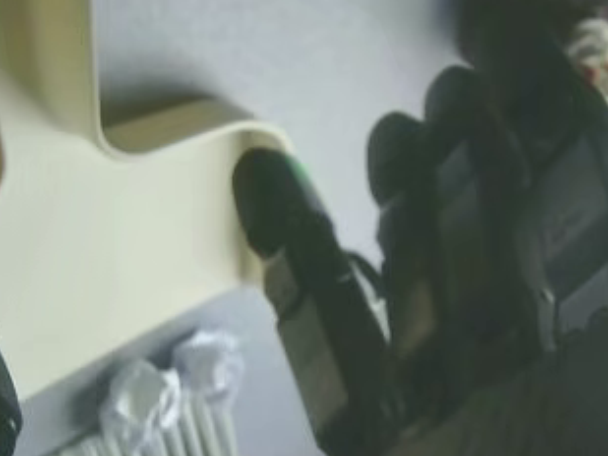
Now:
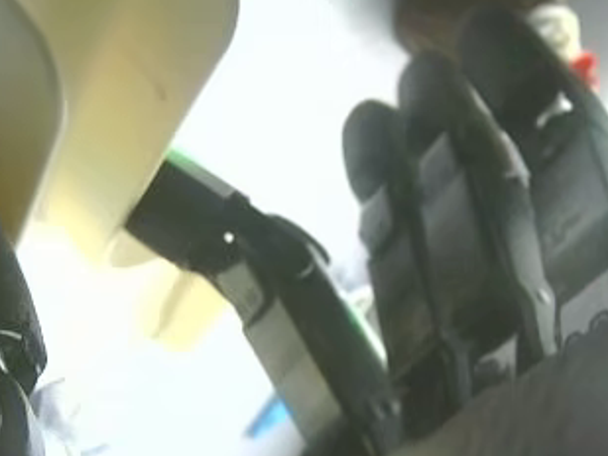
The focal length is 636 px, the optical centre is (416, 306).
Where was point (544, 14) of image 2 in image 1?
[584, 28]
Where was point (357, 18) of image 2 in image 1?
[422, 43]
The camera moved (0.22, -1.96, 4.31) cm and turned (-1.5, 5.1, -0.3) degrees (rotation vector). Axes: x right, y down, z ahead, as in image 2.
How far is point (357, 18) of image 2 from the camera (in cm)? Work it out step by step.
Match in image 1: (422, 43)
Lens distortion: small
Corrected for the turn = (422, 43) rotated by (1.5, -5.1, 0.3) degrees = (366, 22)
Disparity in x = 366 - 357 = 9 px, too small to triangulate
Depth ≈ 23.1 cm
